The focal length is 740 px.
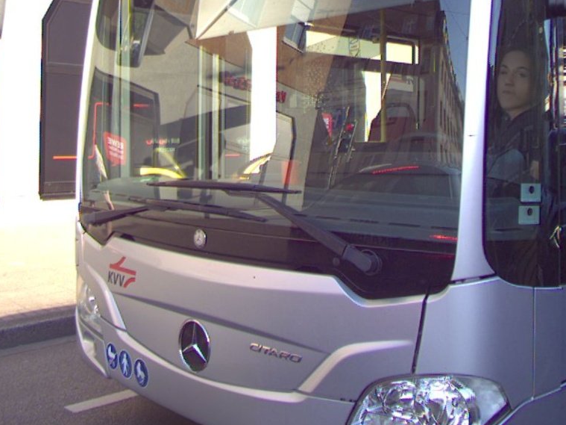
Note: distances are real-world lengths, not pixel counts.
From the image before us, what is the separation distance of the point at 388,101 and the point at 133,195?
6.28ft

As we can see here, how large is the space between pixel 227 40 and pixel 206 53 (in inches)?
6.2

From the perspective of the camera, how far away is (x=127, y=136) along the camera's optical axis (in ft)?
13.4

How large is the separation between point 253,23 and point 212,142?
5.07 feet

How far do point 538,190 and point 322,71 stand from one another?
3.81ft

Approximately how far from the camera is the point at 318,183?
10.2ft

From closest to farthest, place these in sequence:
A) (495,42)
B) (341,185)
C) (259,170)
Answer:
(495,42) → (341,185) → (259,170)

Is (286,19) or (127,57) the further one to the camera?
(127,57)

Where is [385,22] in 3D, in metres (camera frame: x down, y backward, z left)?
(-1.45, -5.91, -0.81)

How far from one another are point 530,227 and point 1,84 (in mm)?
6808

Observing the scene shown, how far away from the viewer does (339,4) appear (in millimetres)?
2926

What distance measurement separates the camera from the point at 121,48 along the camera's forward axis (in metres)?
4.08

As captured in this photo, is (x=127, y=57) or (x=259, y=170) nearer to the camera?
(x=259, y=170)

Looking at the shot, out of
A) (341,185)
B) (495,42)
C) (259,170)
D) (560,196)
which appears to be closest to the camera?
(495,42)

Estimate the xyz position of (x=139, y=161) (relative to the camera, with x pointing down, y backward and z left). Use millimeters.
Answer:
(-279, -4206, 825)

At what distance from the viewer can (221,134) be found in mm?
4699

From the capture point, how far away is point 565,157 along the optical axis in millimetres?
2594

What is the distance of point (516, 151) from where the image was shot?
2502 millimetres

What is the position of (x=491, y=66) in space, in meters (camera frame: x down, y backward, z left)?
(-0.42, -2.29, -0.62)

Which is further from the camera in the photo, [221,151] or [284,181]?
[221,151]

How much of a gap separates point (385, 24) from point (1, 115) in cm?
552

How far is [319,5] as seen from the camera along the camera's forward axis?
117 inches

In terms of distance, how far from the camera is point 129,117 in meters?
4.01
